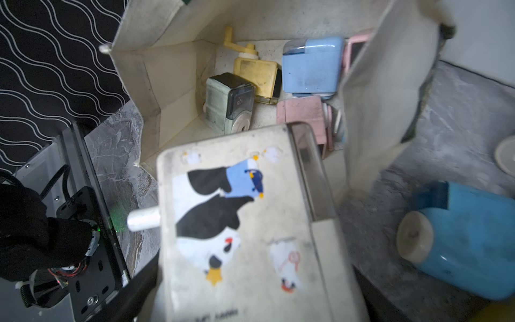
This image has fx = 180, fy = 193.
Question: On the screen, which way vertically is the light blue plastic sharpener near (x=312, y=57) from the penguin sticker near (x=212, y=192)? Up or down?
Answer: up

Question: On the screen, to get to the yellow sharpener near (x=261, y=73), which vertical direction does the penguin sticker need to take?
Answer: up

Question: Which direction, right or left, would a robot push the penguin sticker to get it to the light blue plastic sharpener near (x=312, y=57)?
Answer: right

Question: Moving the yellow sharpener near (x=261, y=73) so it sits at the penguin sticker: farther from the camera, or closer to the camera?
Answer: closer

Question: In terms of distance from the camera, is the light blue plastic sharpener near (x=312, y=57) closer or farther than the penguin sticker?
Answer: farther

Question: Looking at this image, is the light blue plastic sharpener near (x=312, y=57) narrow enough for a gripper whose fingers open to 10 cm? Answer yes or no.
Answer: Yes.

